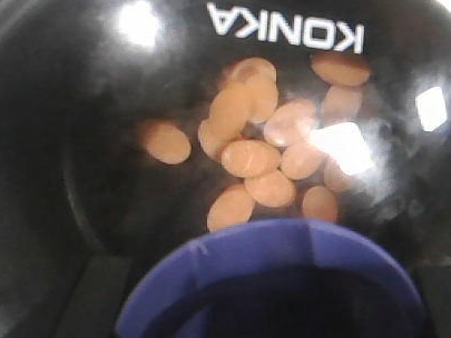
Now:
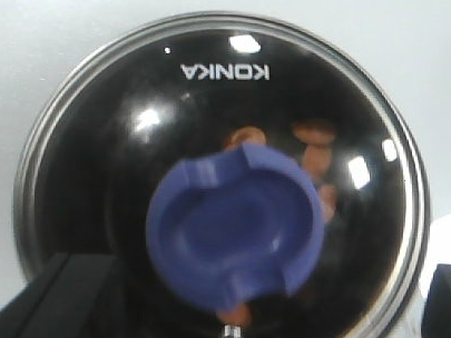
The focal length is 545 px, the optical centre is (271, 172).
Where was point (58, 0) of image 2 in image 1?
out of view
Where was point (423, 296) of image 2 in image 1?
out of view
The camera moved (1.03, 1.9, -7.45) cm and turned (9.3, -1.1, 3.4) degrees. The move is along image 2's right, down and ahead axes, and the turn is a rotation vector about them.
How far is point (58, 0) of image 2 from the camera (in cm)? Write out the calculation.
In image 1: out of view, so can't triangulate
Estimated depth ≈ 32.2 cm
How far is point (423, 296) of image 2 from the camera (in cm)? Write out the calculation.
In image 1: out of view, so can't triangulate
Estimated depth ≈ 33.1 cm
